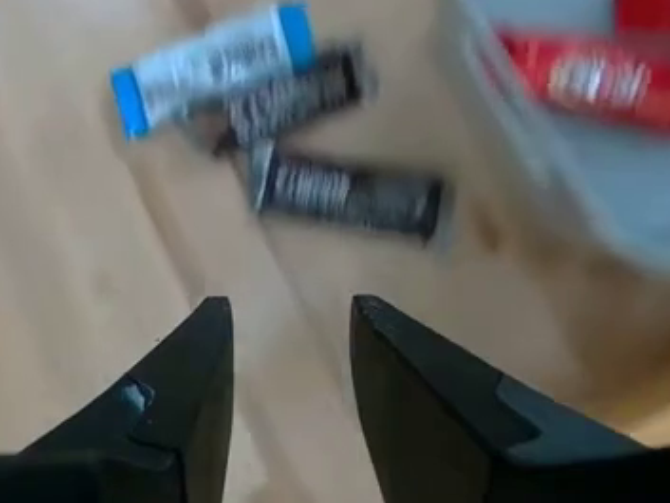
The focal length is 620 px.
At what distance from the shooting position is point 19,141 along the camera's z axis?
0.912 ft

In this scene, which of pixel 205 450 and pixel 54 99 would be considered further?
pixel 54 99

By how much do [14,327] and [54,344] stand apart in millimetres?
22

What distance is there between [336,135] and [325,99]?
0.02 meters

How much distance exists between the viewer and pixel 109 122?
0.908 feet

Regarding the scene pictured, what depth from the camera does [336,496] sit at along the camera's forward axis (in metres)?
0.26

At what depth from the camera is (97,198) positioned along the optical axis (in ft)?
0.90

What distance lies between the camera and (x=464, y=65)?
9.70 inches

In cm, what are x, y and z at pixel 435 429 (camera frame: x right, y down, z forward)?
(1.1, 2.1, 7.5)

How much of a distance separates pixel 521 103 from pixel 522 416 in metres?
0.15

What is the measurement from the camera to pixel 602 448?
6.3cm

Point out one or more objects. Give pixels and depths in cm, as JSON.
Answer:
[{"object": "blue-and-white bar", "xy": [211, 67], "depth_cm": 26.6}]

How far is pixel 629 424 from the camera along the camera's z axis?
0.18 metres

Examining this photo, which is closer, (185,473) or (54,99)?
(185,473)

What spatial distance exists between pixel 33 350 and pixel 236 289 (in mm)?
99

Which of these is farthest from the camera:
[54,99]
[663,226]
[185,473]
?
[54,99]

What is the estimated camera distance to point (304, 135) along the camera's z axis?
0.27m

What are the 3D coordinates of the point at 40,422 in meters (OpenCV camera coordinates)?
(-0.133, 0.077, 0.266)
